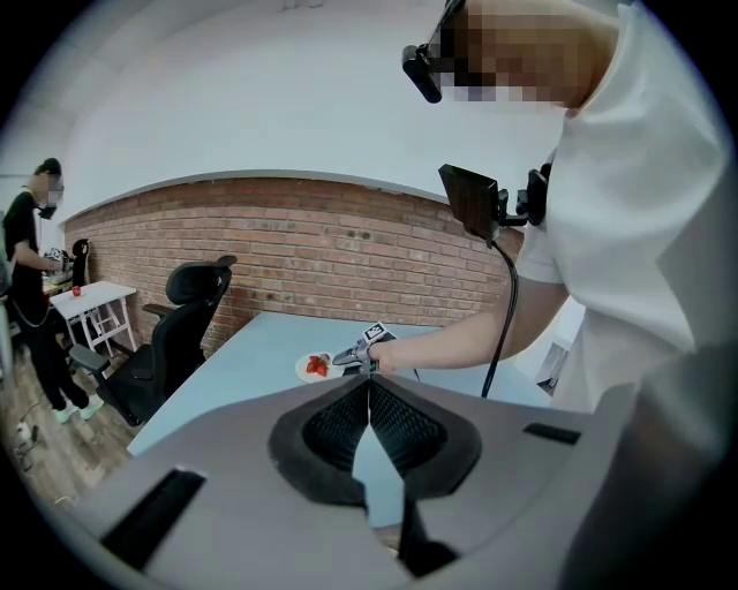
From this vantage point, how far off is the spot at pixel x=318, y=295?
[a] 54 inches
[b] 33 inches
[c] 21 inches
b
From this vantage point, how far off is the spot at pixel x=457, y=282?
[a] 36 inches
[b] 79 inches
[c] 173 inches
a
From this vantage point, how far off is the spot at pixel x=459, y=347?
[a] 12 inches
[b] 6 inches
a
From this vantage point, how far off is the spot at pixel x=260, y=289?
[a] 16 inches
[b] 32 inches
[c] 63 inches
b
